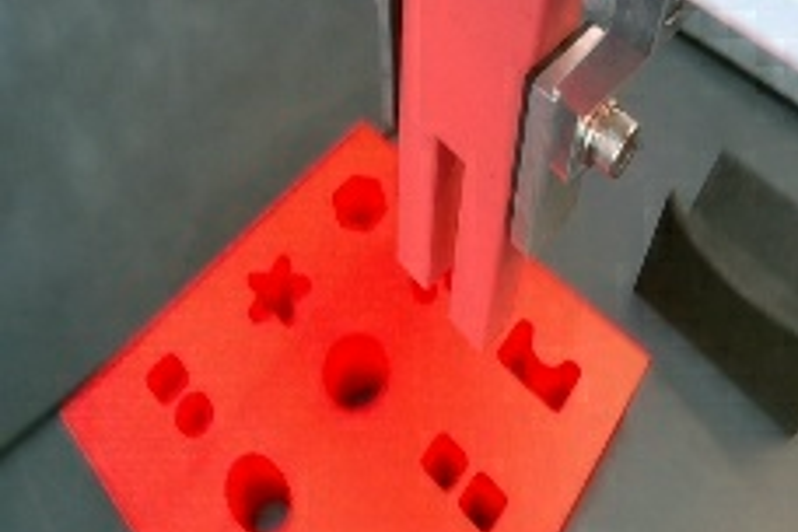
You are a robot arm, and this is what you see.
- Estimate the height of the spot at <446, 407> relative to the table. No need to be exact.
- 0.05 metres
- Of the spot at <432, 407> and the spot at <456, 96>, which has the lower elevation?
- the spot at <432, 407>
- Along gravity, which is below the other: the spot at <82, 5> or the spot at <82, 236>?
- the spot at <82, 236>
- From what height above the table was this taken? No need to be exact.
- 0.32 metres
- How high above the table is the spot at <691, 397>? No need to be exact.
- 0.00 metres
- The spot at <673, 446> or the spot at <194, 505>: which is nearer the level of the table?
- the spot at <673, 446>
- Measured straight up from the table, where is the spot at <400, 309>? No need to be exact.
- 0.05 metres
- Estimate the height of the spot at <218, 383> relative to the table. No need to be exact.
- 0.05 metres
